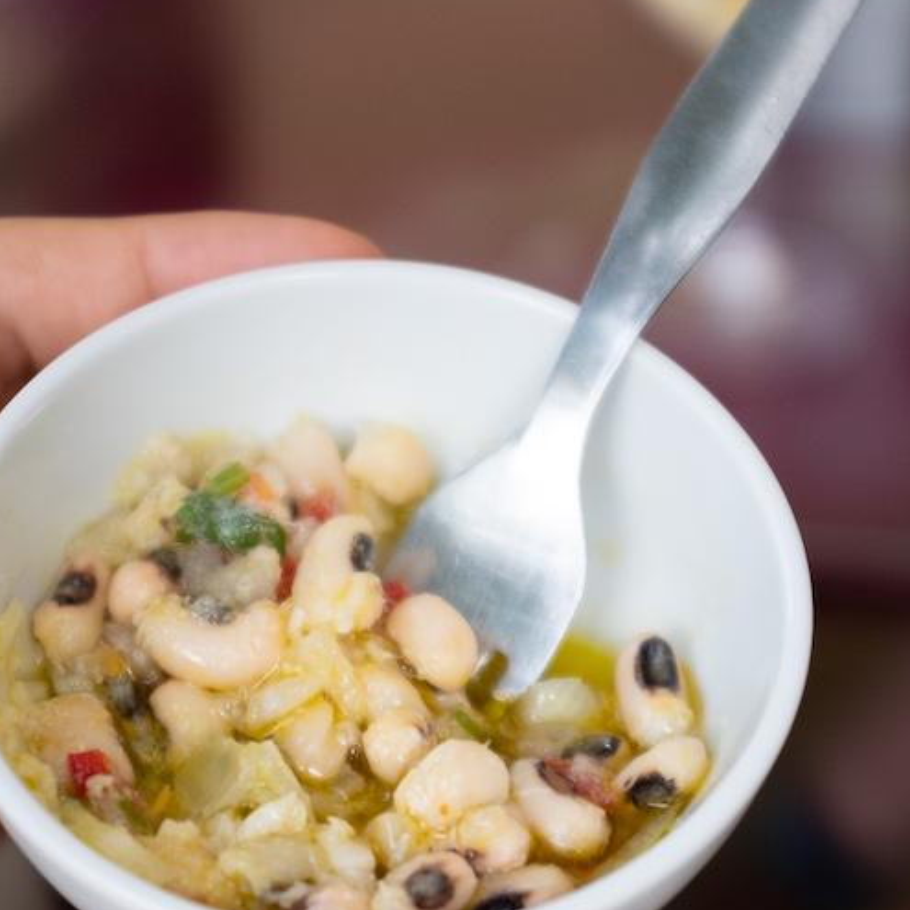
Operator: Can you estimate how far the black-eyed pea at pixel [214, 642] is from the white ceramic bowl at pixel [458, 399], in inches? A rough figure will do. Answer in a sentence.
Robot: The vector from the white ceramic bowl at pixel [458, 399] to the black-eyed pea at pixel [214, 642] has a length of 2 inches.
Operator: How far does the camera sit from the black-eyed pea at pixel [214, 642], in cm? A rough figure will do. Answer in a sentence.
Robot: The camera sees the black-eyed pea at pixel [214, 642] at a depth of 22 centimeters.
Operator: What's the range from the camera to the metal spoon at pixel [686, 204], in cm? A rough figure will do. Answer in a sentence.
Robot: Relative to the camera, the metal spoon at pixel [686, 204] sits at a depth of 23 centimeters.
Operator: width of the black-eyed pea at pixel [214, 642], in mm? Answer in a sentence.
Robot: A gripper closing on the black-eyed pea at pixel [214, 642] needs an opening of about 8 millimeters.
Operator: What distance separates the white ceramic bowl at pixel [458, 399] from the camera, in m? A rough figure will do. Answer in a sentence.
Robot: The camera sees the white ceramic bowl at pixel [458, 399] at a depth of 0.25 meters.
